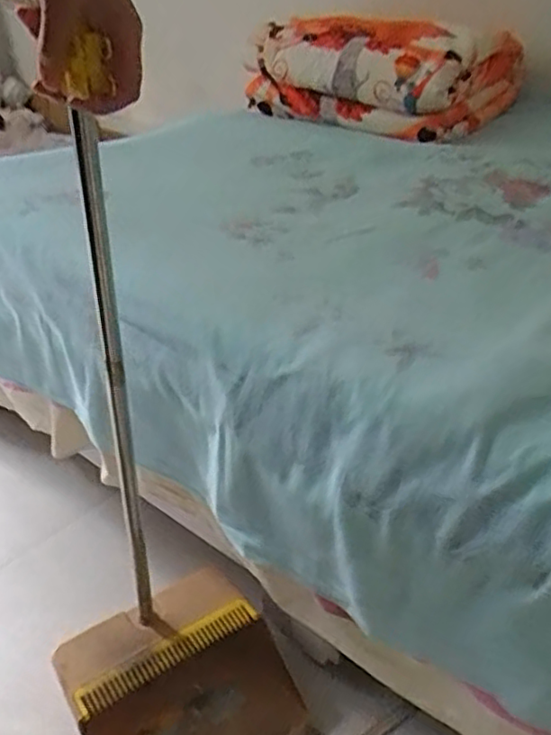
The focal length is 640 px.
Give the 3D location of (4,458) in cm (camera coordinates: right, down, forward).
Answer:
(-55.5, 18.7, 133.7)

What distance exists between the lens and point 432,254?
3.320ft

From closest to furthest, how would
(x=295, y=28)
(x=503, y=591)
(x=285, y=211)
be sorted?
(x=503, y=591), (x=285, y=211), (x=295, y=28)

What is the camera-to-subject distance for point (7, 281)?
1.018m

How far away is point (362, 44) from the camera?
1.548 meters

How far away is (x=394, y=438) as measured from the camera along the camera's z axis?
0.622 meters

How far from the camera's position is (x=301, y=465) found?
68.5cm

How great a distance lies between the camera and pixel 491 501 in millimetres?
561

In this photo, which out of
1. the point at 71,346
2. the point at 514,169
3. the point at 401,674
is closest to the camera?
the point at 401,674

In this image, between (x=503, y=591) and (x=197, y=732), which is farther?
(x=197, y=732)

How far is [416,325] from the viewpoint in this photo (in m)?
0.769

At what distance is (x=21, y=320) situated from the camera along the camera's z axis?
101.6 cm

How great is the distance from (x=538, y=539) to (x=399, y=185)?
862mm

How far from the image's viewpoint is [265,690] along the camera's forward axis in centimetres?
83.0

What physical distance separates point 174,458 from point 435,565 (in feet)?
1.317

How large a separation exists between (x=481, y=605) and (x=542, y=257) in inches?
23.56

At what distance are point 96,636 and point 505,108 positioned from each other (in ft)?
5.004

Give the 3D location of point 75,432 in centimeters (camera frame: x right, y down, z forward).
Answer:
(-33.2, 10.9, 107.8)

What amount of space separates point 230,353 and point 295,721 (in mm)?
475

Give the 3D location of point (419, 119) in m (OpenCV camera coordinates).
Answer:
(0.330, -0.567, 1.475)

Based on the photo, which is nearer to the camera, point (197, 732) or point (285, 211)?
point (197, 732)

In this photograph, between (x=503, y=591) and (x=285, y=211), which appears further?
(x=285, y=211)

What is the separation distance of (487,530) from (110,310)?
1.306 feet
